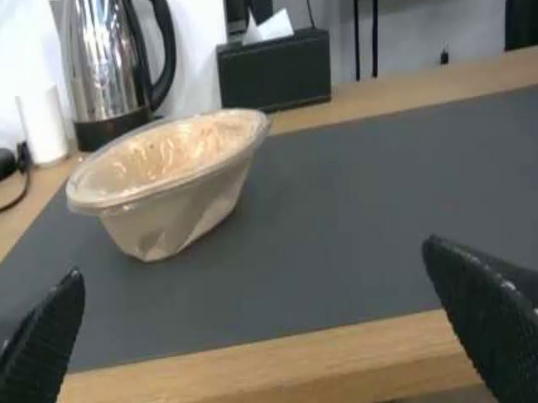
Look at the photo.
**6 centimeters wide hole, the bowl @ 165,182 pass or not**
No

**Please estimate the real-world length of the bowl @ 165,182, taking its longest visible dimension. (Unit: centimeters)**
Maybe 18.3 centimeters.

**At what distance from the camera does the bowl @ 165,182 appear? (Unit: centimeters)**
Depth: 30.7 centimeters.

